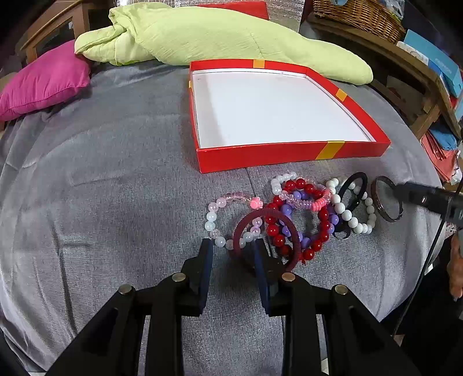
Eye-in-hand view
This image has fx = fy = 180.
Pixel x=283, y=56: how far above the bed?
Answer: 3.0 centimeters
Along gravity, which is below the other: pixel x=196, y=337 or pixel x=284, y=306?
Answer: pixel x=196, y=337
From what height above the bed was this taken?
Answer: 13.0 centimeters
